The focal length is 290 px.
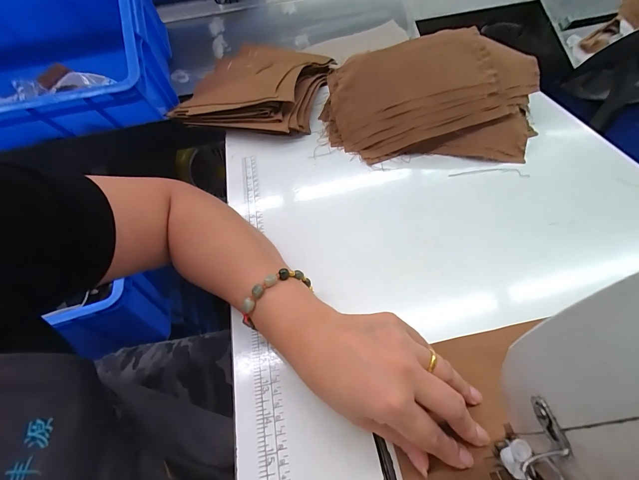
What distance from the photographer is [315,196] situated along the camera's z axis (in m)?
0.465

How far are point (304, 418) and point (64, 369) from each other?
0.191m

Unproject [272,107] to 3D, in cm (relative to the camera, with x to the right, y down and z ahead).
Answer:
(-7.2, -20.4, 45.4)

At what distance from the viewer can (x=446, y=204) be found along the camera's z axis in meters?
0.442

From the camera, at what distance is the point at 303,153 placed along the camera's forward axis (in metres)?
0.446

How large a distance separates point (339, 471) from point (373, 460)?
2.7 centimetres

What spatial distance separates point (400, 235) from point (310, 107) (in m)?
0.258

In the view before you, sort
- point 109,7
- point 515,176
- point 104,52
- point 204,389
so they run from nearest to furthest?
point 204,389, point 515,176, point 109,7, point 104,52

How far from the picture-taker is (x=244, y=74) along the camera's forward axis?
1.782ft

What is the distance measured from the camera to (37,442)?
0.198 m

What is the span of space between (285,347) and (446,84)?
1.277 ft

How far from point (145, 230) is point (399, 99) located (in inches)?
13.80

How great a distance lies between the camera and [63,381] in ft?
0.733

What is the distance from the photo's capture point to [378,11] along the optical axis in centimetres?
74.2

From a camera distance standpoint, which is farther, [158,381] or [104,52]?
[104,52]

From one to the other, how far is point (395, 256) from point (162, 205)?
1.224 ft

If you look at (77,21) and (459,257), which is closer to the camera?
(459,257)

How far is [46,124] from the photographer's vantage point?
0.491 m

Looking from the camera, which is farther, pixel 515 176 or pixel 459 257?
pixel 459 257

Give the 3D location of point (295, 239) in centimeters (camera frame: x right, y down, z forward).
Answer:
(-4.3, -0.1, 52.6)

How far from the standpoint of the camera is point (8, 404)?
18.9 centimetres

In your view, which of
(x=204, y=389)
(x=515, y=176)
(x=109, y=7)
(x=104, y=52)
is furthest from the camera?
(x=104, y=52)

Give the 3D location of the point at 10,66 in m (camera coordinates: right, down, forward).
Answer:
(-0.678, -0.379, 0.646)
